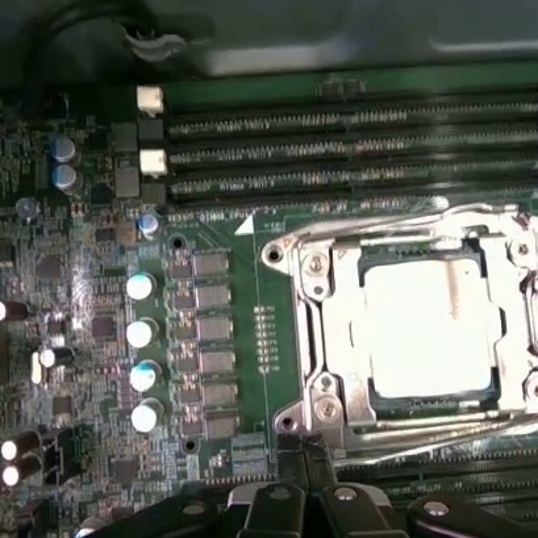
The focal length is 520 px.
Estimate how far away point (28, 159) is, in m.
0.18
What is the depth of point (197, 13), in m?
0.15
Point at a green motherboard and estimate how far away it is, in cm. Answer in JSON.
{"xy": [40, 245], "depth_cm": 17.4}
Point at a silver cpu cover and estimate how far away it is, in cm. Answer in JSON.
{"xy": [422, 322], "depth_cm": 16.6}
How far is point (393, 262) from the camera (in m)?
0.17
